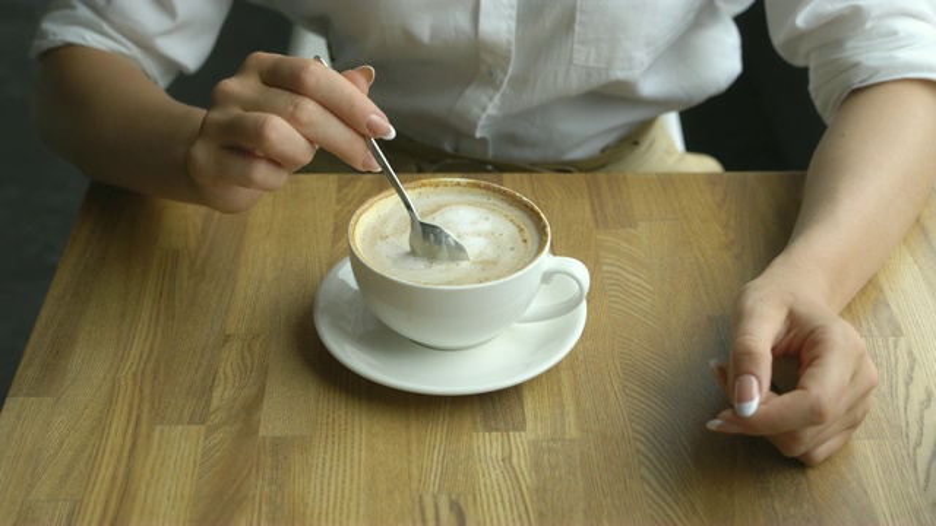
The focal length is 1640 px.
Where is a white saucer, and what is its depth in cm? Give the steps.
Pixel: (435, 364)
Endpoints: (321, 335), (566, 352)
Size in pixels = √((566 − 321)² + (352 − 335)²) = 246 px
True size ≈ 13.9 cm
Distance = focal length × true size / size in pixels = 1640 × 13.9 / 246 = 92.7 cm
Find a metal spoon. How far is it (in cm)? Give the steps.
Pixel: (417, 227)
Endpoints: (312, 59), (448, 260)
Size in pixels = √((448 − 312)² + (260 − 59)²) = 243 px
True size ≈ 13.7 cm
Distance = focal length × true size / size in pixels = 1640 × 13.7 / 243 = 92.5 cm
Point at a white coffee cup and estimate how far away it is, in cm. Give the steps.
Pixel: (459, 284)
Endpoints: (351, 252), (588, 275)
Size in pixels = √((588 − 351)² + (275 − 252)²) = 238 px
True size ≈ 13.2 cm
Distance = focal length × true size / size in pixels = 1640 × 13.2 / 238 = 91.0 cm
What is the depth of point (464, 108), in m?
1.227
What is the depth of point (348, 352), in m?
0.923
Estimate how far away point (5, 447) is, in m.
0.877
